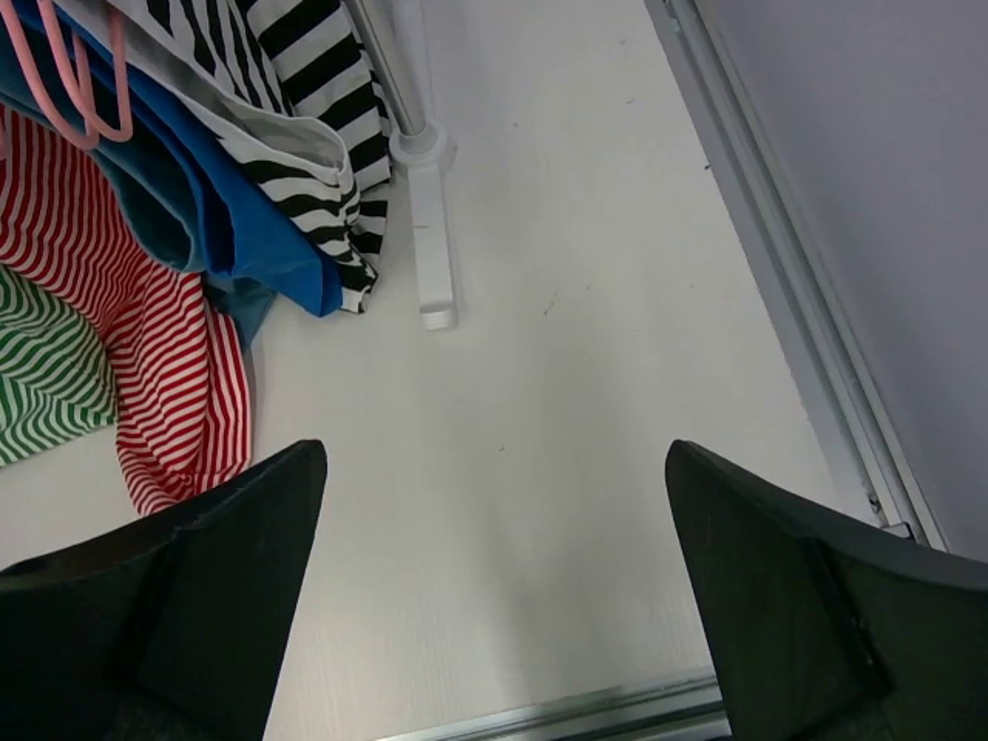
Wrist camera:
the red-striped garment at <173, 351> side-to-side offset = 26.0cm to the left.
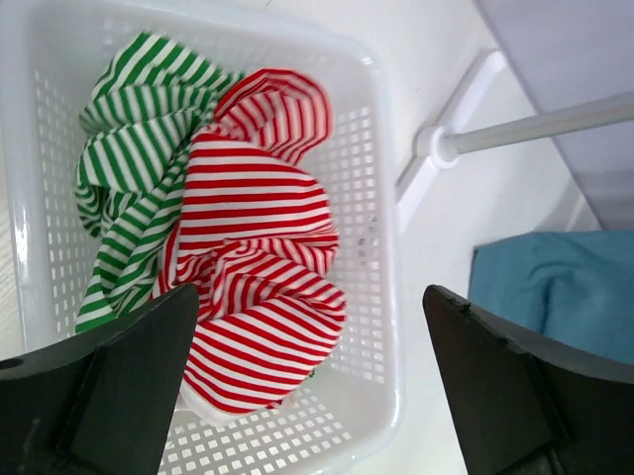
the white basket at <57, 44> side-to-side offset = 15.2cm to the left.
